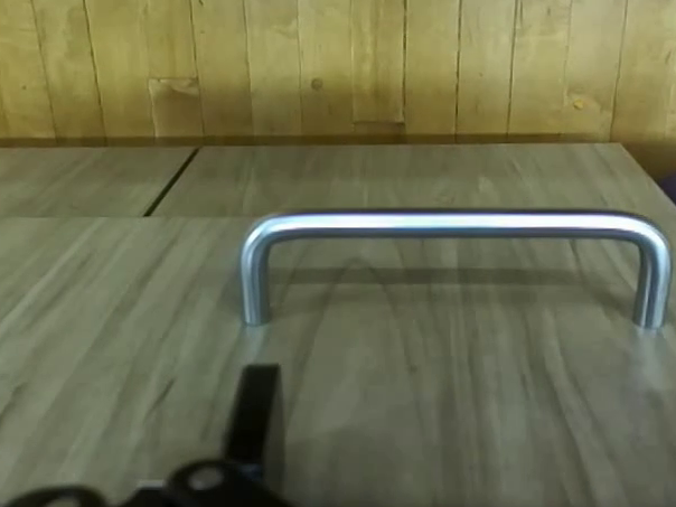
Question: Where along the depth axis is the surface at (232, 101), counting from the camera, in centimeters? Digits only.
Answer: 96.5

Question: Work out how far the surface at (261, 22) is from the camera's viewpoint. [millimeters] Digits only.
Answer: 932

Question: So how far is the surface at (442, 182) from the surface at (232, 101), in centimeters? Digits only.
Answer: 33.0

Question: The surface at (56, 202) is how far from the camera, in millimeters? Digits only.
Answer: 694

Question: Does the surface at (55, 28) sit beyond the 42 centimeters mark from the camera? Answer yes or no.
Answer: yes

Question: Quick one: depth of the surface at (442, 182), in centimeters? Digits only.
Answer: 74.2

